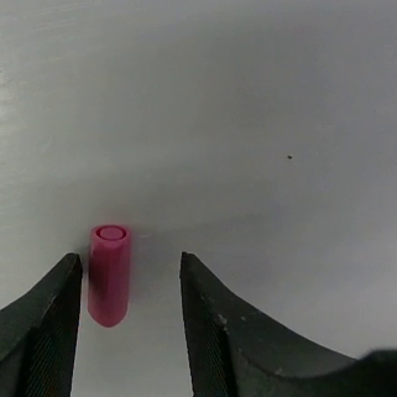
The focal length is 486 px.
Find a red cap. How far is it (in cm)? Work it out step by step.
Pixel: (109, 274)
Opposite edges: (87, 274), (130, 276)
Apparent size = sqrt((130 - 87)^2 + (276 - 274)^2) = 43 px
Physical size: about 1.3 cm
Distance from the camera = focal length * physical size / apparent size = 486 * 1.3 / 43 = 14.7 cm
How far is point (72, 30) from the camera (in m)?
0.120
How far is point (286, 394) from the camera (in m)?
0.048
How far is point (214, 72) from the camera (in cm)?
12.9
